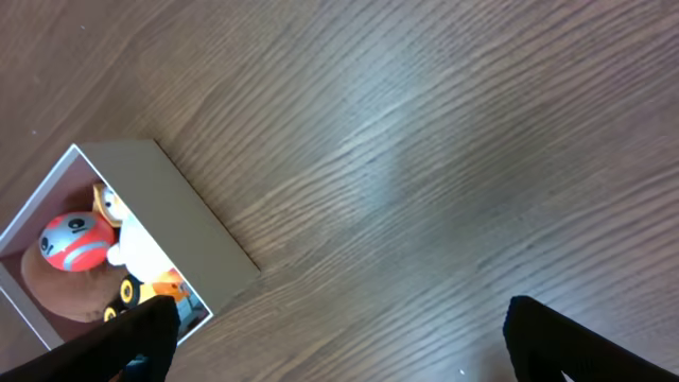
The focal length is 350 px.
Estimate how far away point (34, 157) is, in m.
0.431
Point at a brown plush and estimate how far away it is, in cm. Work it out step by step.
Location: (74, 293)
Opposite edges: (21, 271), (113, 297)
Span in pixels = √((113 − 21)² + (297 − 271)²) = 96 px
Physical span ≈ 9.3 cm
Distance = focal length × physical span ÷ span in pixels = 350 × 9.3 ÷ 96 = 33.9 cm
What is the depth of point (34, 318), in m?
0.354
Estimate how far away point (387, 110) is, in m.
0.313
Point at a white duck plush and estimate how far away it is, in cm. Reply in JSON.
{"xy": [138, 254], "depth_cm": 32.7}
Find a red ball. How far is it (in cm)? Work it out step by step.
Location: (79, 235)
Opposite edges: (77, 212), (77, 271)
Span in pixels = 271 − 212 = 59 px
Physical span ≈ 5.7 cm
Distance = focal length × physical span ÷ span in pixels = 350 × 5.7 ÷ 59 = 33.8 cm
